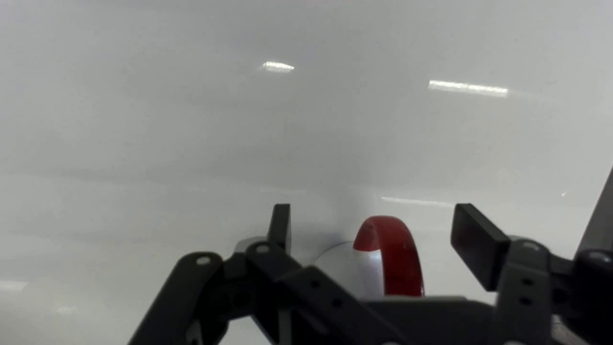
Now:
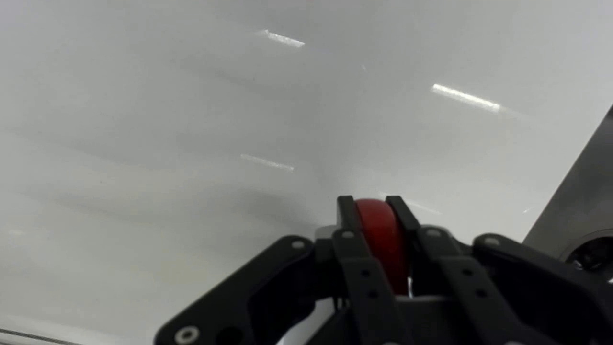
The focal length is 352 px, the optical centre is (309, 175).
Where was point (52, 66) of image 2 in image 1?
[96, 156]
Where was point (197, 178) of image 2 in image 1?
[245, 234]
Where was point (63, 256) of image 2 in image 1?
[127, 331]
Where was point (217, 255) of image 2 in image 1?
hidden
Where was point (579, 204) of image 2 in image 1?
out of view
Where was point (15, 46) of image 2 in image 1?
[60, 145]
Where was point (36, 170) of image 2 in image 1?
[92, 255]
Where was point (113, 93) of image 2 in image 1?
[154, 170]
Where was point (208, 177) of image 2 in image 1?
[255, 232]
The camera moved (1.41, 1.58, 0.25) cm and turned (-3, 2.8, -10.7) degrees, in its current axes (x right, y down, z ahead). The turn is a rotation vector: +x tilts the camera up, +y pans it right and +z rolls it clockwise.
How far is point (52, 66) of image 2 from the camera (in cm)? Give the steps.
Same point in image 1: (96, 156)
Lens distortion: small
Without the rotation = (96, 156) rotated by (3, -2.8, 10.7) degrees = (80, 94)
Parallax in x = 80 - 52 = 28 px
Pixels from centre = 80 - 309 = -229 px
Depth = (focal length × move right - pixels from centre × move ahead) / parallax = (352 × 1.41 - (-229) × 0.25) / 28 = (496.32 - (-57.25)) / 28 = 553.57 / 28 = 19.8 cm
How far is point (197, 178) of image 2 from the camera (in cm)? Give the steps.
Same point in image 1: (245, 234)
Lens distortion: small
Without the rotation = (245, 234) rotated by (3, -2.8, 10.7) degrees = (219, 201)
Parallax in y = 201 - 178 = 23 px
Pixels from centre = 201 - 175 = 26 px
Depth = (focal length × move down - pixels from centre × move ahead) / parallax = (352 × 1.58 - 26 × 0.25) / 23 = (556.16 - 6.5) / 23 = 549.66 / 23 = 23.9 cm
